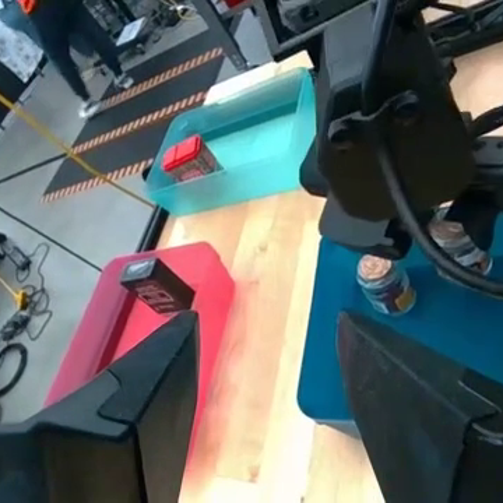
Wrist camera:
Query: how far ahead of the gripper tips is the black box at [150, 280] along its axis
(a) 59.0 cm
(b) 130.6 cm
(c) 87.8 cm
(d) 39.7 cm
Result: (d)
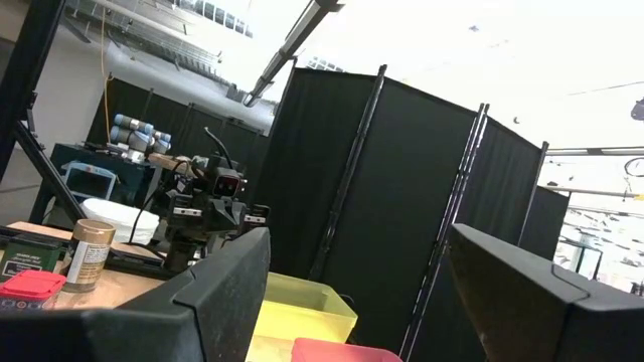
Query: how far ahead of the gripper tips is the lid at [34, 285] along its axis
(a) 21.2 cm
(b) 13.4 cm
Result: (a)
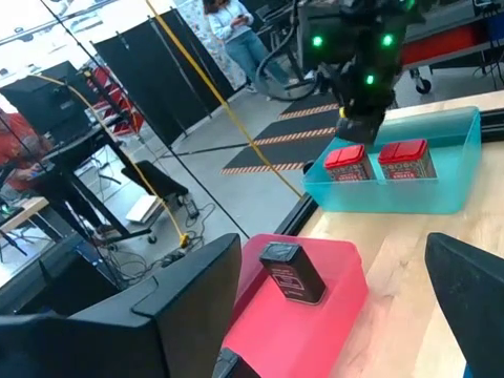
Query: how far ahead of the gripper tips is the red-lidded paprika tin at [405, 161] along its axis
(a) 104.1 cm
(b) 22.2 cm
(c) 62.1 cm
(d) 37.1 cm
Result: (d)
